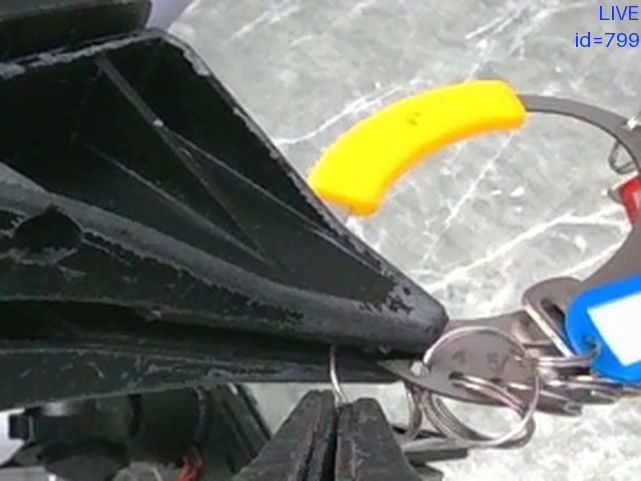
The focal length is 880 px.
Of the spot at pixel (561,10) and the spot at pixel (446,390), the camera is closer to the spot at pixel (446,390).
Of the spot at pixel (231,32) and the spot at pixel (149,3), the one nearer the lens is the spot at pixel (149,3).
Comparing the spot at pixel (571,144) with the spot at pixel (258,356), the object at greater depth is the spot at pixel (571,144).
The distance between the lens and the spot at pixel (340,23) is 593 mm.
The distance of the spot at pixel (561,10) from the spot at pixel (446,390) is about 385 mm.
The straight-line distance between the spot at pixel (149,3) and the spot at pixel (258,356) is 71 mm.
